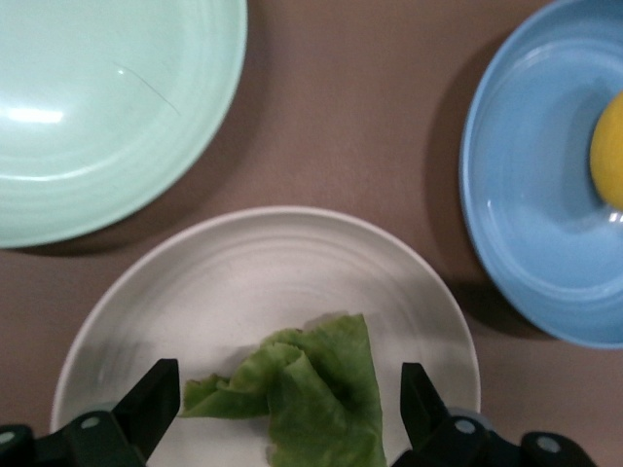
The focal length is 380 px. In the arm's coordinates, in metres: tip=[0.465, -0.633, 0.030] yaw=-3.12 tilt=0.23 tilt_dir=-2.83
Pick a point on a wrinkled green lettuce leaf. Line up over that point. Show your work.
Wrinkled green lettuce leaf: pixel (311, 395)
Going straight down, the gripper lands at: (289, 375)
Offset right in the image ≈ 0.010 m
Offset up in the image ≈ -0.009 m
Image right, in the arm's axes = (cos(yaw), sin(yaw)) = (cos(-3.12), sin(-3.12)) = (-1.000, -0.022)
Image up, in the arm's axes = (-sin(yaw), cos(yaw)) = (0.022, -1.000)
Move = offset right × image right + offset up × image up = 0.010 × (-1.000, -0.022) + (-0.009) × (0.022, -1.000) = (-0.010, 0.009) m
New position = tip + move = (0.465, -0.633) + (-0.010, 0.009) = (0.455, -0.624) m
Length of the move = √((-0.010)² + 0.009²) = 0.013 m
Lined up already (within 0.02 m)? 0.013 < 0.02, so yes
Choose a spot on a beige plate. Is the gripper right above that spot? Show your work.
Beige plate: pixel (263, 264)
Going straight down, the gripper lands at: (289, 375)
Offset right in the image ≈ -0.009 m
Offset up in the image ≈ 0.049 m
Image right, in the arm's axes = (cos(yaw), sin(yaw)) = (cos(-3.12), sin(-3.12)) = (-1.000, -0.022)
Image up, in the arm's axes = (-sin(yaw), cos(yaw)) = (0.022, -1.000)
Move = offset right × image right + offset up × image up = -0.009 × (-1.000, -0.022) + 0.049 × (0.022, -1.000) = (0.010, -0.049) m
New position = tip + move = (0.465, -0.633) + (0.010, -0.049) = (0.475, -0.682) m
Length of the move = √(0.010² + (-0.049)²) = 0.050 m
Lined up (within 0.02 m)? 0.050 ≥ 0.02, so no
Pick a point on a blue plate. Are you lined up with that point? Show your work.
Blue plate: pixel (526, 195)
Going straight down, the gripper lands at: (289, 375)
Offset right in the image ≈ 0.146 m
Offset up in the image ≈ 0.083 m
Image right, in the arm's axes = (cos(yaw), sin(yaw)) = (cos(-3.12), sin(-3.12)) = (-1.000, -0.022)
Image up, in the arm's axes = (-sin(yaw), cos(yaw)) = (0.022, -1.000)
Move = offset right × image right + offset up × image up = 0.146 × (-1.000, -0.022) + 0.083 × (0.022, -1.000) = (-0.144, -0.086) m
New position = tip + move = (0.465, -0.633) + (-0.144, -0.086) = (0.321, -0.719) m
Length of the move = √((-0.144)² + (-0.086)²) = 0.168 m
Lined up (within 0.02 m)? 0.168 ≥ 0.02, so no
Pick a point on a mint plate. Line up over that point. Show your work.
Mint plate: pixel (107, 107)
Going straight down, the gripper lands at: (289, 375)
Offset right in the image ≈ -0.077 m
Offset up in the image ≈ 0.124 m
Image right, in the arm's axes = (cos(yaw), sin(yaw)) = (cos(-3.12), sin(-3.12)) = (-1.000, -0.022)
Image up, in the arm's axes = (-sin(yaw), cos(yaw)) = (0.022, -1.000)
Move = offset right × image right + offset up × image up = -0.077 × (-1.000, -0.022) + 0.124 × (0.022, -1.000) = (0.080, -0.122) m
New position = tip + move = (0.465, -0.633) + (0.080, -0.122) = (0.545, -0.755) m
Length of the move = √(0.080² + (-0.122)²) = 0.146 m
Lined up already (within 0.02 m)? 0.146 ≥ 0.02, so no
